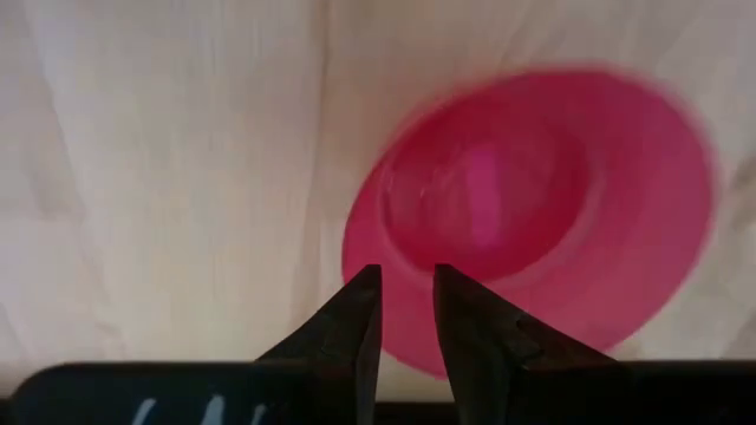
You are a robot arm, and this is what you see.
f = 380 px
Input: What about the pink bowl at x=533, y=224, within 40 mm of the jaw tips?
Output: Nope.
